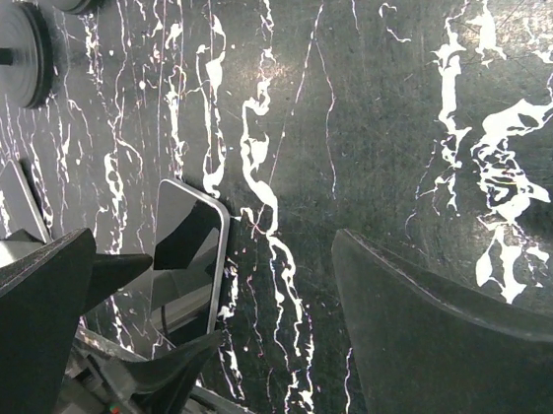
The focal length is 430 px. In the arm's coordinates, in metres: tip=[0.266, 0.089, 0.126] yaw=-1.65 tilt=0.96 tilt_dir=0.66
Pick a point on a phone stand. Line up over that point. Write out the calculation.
Phone stand: at (21, 58)
Spot straight below the gripper: (361, 186)
Offset right in the picture ≈ -0.363 m
Offset up in the picture ≈ 0.083 m
Picture right, in the arm's axes = (cos(yaw), sin(yaw)) = (cos(-1.65), sin(-1.65)) = (-0.079, -0.997)
Picture up, in the arm's axes = (-sin(yaw), cos(yaw)) = (0.997, -0.079)
Move = offset right × picture right + offset up × picture up = -0.363 × (-0.079, -0.997) + 0.083 × (0.997, -0.079) = (0.111, 0.355) m
Target = tip + move = (0.266, 0.089) + (0.111, 0.355) = (0.377, 0.444) m
Distance to move = √(0.111² + 0.355²) = 0.372 m
Lined up already (within 0.02 m)? 0.372 ≥ 0.02, so no
